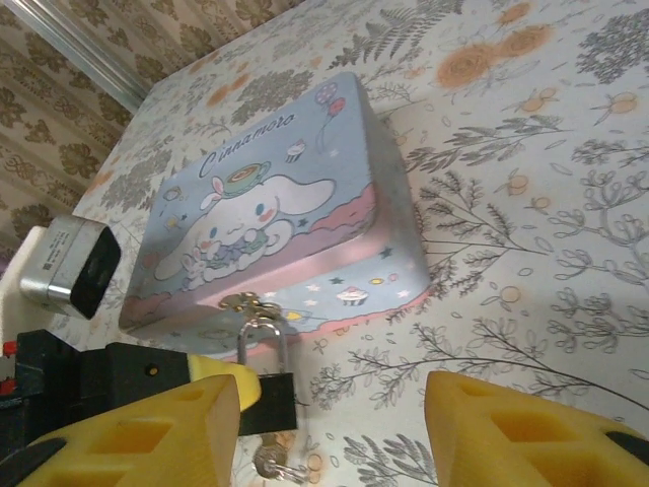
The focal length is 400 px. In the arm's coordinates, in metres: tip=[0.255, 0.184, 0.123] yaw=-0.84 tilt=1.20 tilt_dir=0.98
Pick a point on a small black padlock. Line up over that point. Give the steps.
Small black padlock: pixel (266, 403)
Going straight down, the gripper lands at: (473, 466)
Gap right in the picture ≈ -0.086 m
Gap up in the picture ≈ 0.033 m
Picture right, in the arm's axes = (cos(yaw), sin(yaw)) = (cos(-0.84), sin(-0.84)) = (0.667, -0.745)
Picture up, in the arm's axes = (-sin(yaw), cos(yaw)) = (0.745, 0.667)
Move = gap right × picture right + gap up × picture up = -0.086 × (0.667, -0.745) + 0.033 × (0.745, 0.667) = (-0.033, 0.086) m
New position = tip + move = (0.255, 0.184) + (-0.033, 0.086) = (0.222, 0.270) m
Length of the move = √((-0.033)² + 0.086²) = 0.092 m
Already lined up (within 0.02 m)? 0.092 ≥ 0.02, so no
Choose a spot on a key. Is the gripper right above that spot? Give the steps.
Key: pixel (269, 465)
Going straight down, the gripper lands at: (473, 466)
Gap right in the picture ≈ -0.109 m
Gap up in the picture ≈ 0.012 m
Picture right, in the arm's axes = (cos(yaw), sin(yaw)) = (cos(-0.84), sin(-0.84)) = (0.667, -0.745)
Picture up, in the arm's axes = (-sin(yaw), cos(yaw)) = (0.745, 0.667)
Move = gap right × picture right + gap up × picture up = -0.109 × (0.667, -0.745) + 0.012 × (0.745, 0.667) = (-0.064, 0.089) m
New position = tip + move = (0.255, 0.184) + (-0.064, 0.089) = (0.191, 0.273) m
Length of the move = √((-0.064)² + 0.089²) = 0.110 m
Lined up (within 0.02 m)? 0.110 ≥ 0.02, so no
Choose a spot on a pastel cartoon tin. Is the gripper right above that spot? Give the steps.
Pastel cartoon tin: pixel (275, 218)
Going straight down, the gripper lands at: (473, 466)
Gap right in the picture ≈ -0.050 m
Gap up in the picture ≈ 0.107 m
Picture right, in the arm's axes = (cos(yaw), sin(yaw)) = (cos(-0.84), sin(-0.84)) = (0.667, -0.745)
Picture up, in the arm's axes = (-sin(yaw), cos(yaw)) = (0.745, 0.667)
Move = gap right × picture right + gap up × picture up = -0.050 × (0.667, -0.745) + 0.107 × (0.745, 0.667) = (0.046, 0.109) m
New position = tip + move = (0.255, 0.184) + (0.046, 0.109) = (0.301, 0.293) m
Length of the move = √(0.046² + 0.109²) = 0.118 m
Lined up (within 0.02 m)? 0.118 ≥ 0.02, so no
